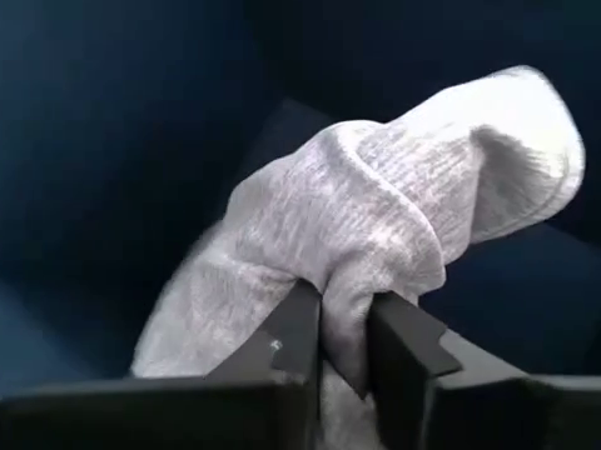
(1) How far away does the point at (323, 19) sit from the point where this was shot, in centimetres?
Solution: 24.7 cm.
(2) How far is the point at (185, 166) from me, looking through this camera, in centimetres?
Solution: 31.6 cm.
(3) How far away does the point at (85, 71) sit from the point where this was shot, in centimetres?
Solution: 21.3 cm.
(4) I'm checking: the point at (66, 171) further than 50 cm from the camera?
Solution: No.
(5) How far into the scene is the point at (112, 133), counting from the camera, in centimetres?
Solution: 24.5 cm.
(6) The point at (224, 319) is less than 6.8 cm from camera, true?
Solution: No.
